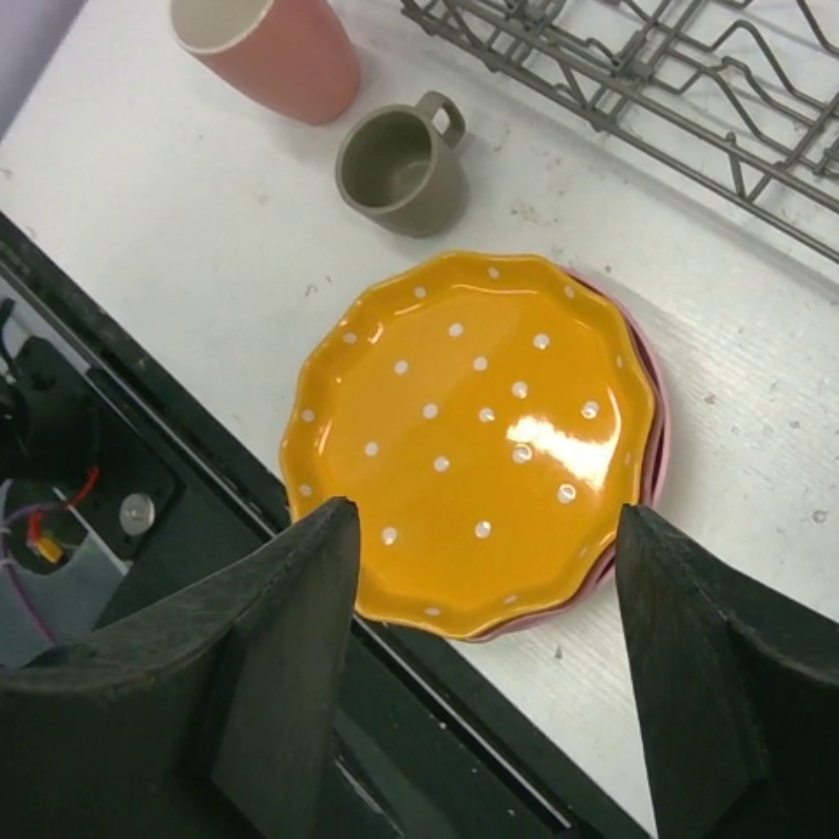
Q1. The pink ceramic handled cup at pixel x=271, y=44 is not as close as the grey-green cup at pixel x=399, y=170 to which side edge of the photo, left or right?
A1. right

Q2. Someone who gets it wrong says the grey-green cup at pixel x=399, y=170 is on which side of the gripper in the camera view, left or right?
A2. right

